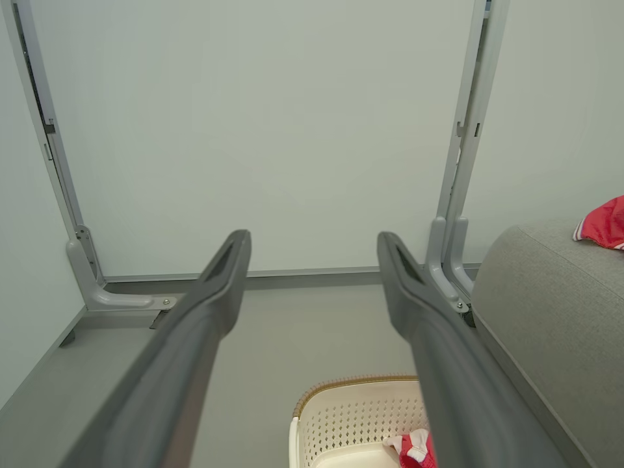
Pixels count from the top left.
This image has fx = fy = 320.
How far does the point at <47, 76> lie from the point of view of this shot?
a: 636 mm
b: 1043 mm
Answer: a
Which has more distance from the camera: the point at <296, 285> or the basket near <344, 415>?
a: the basket near <344, 415>
b: the point at <296, 285>
Answer: b
camera to the point at <51, 162> distance pls
a: 623 mm
b: 1094 mm
Answer: a
For this image, determine the depth of the point at <556, 322>.
a: 120 mm
b: 313 mm
c: 193 mm
d: 506 mm
Answer: d
Calculate the distance from the point at <47, 76> to the basket near <344, 415>.
a: 1862 mm
b: 902 mm
Answer: b
distance camera the point at <34, 221>
a: 582 mm
b: 281 mm
c: 1203 mm
d: 2489 mm
Answer: a
For this image, determine the depth of the point at <20, 43>.
a: 918 mm
b: 535 mm
Answer: b
How far from the point at <296, 285> is the point at <20, 43>?
a: 1268 mm
b: 843 mm
c: 561 mm
Answer: b
